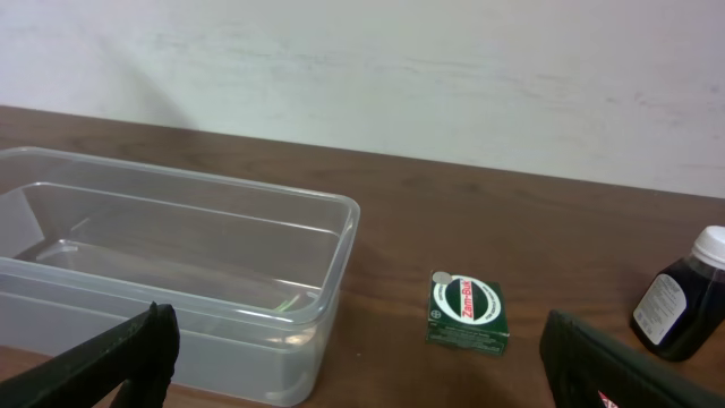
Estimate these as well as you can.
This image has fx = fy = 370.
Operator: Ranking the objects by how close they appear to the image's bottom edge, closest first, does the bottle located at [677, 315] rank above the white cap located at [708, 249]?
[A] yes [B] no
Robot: [A]
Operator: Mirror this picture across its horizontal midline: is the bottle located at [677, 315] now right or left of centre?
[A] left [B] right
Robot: [B]
